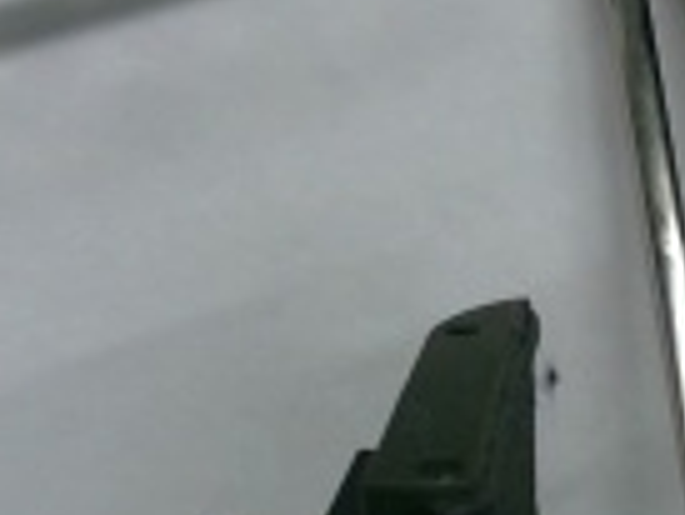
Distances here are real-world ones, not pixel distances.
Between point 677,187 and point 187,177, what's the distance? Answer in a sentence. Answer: It's about 67 millimetres.
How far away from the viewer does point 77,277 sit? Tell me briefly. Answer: Somewhere near 149 millimetres.
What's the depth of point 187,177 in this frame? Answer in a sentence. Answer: The depth is 153 millimetres.
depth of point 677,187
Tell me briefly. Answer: Roughly 149 millimetres.
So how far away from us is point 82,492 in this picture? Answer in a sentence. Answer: That's 139 millimetres.
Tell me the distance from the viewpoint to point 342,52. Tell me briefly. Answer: 160 millimetres or so.
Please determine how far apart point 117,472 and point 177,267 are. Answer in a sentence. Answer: I'd say 27 millimetres.
